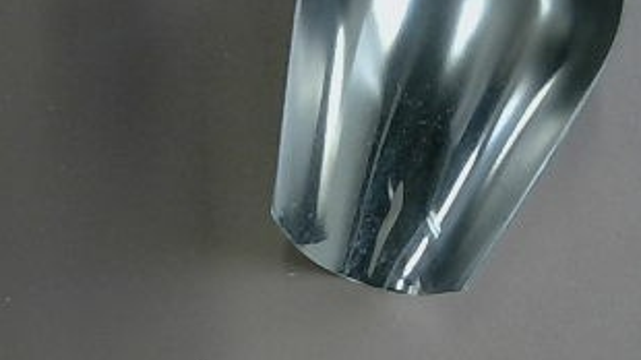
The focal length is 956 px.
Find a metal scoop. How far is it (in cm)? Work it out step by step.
Position in the image: (443, 55)
Endpoints: (291, 29), (601, 71)
Apparent size = √((601 − 291)² + (71 − 29)²) = 313 px
Physical size ≈ 9.5 cm
Depth = focal length × physical size / apparent size = 956 × 9.5 / 313 = 29.0 cm
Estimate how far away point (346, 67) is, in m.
0.298
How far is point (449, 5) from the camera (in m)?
0.296
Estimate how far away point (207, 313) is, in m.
0.332
